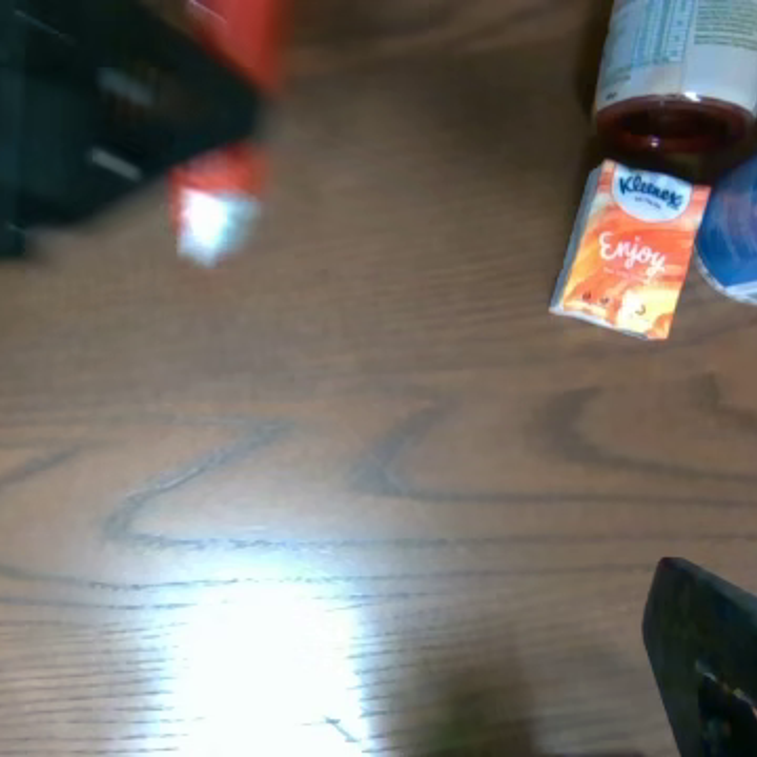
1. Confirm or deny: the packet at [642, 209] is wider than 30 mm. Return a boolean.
true
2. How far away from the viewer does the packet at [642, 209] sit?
~310 mm
